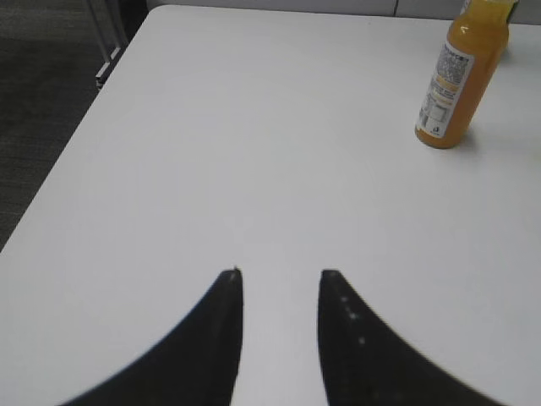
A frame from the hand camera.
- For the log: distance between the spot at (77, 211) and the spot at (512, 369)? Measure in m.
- 0.42 m
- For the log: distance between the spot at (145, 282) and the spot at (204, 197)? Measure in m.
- 0.11 m
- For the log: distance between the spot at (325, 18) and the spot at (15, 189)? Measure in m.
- 1.09 m
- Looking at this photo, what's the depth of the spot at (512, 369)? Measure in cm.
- 32 cm
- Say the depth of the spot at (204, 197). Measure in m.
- 0.44 m
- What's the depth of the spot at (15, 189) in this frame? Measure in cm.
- 128 cm
